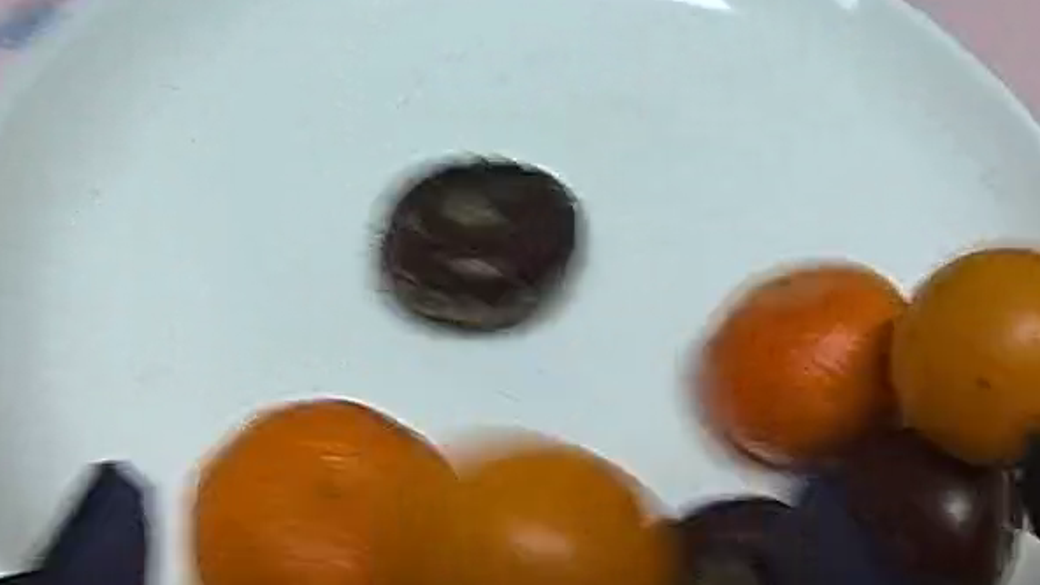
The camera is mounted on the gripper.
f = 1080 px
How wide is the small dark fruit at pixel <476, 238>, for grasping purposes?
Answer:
Best guess: 3.9 centimeters.
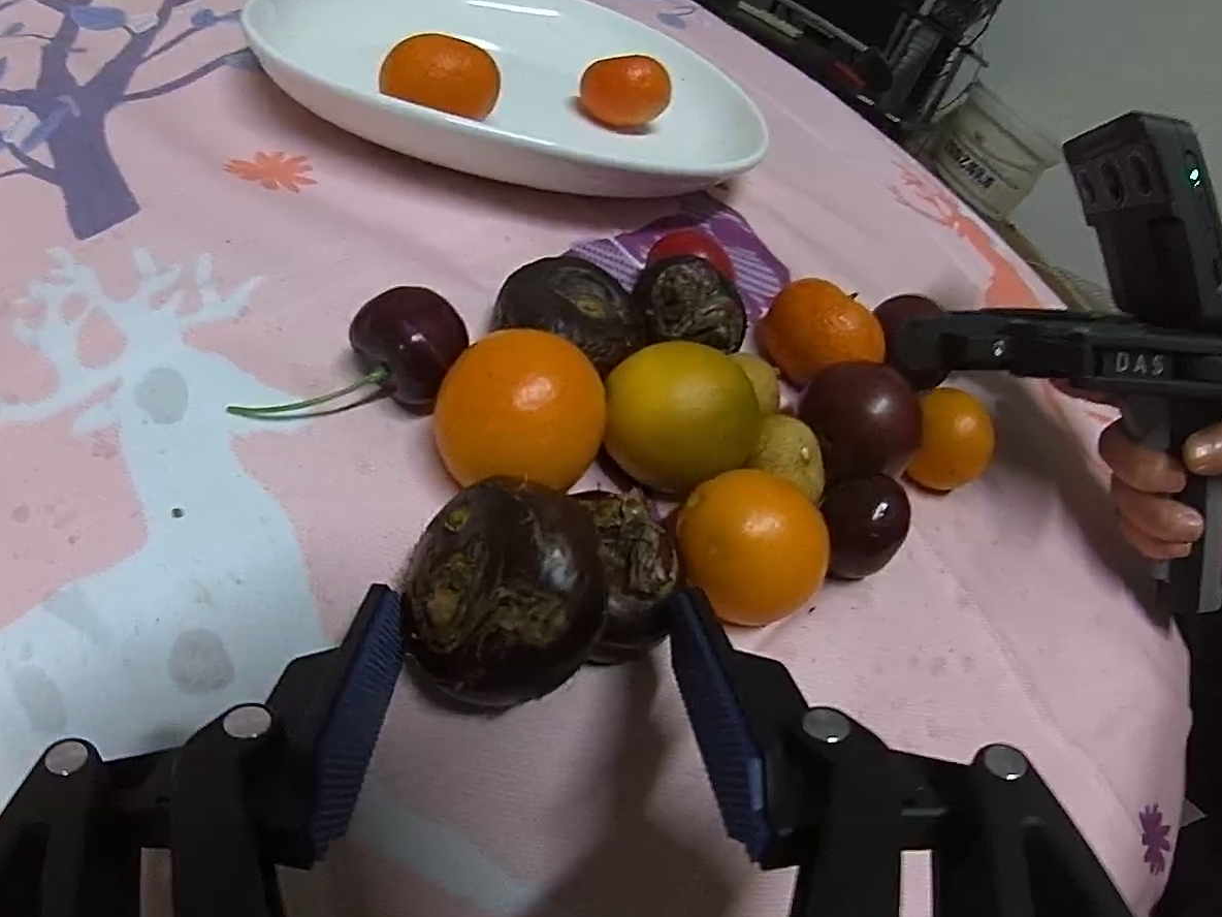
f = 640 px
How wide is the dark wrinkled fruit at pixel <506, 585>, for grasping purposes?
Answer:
Best guess: 3.5 centimeters.
